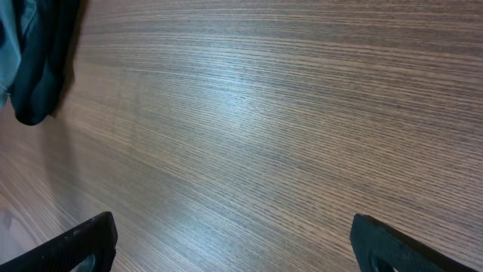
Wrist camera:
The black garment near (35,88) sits 422 mm from the gripper's fingertips.
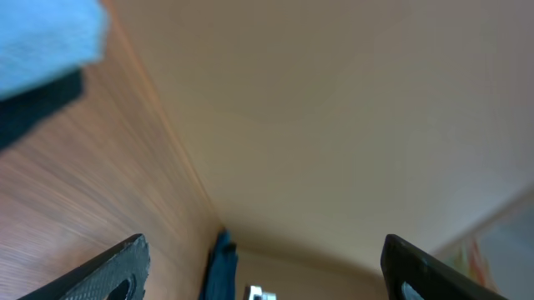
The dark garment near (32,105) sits 274 mm from the gripper's fingertips.
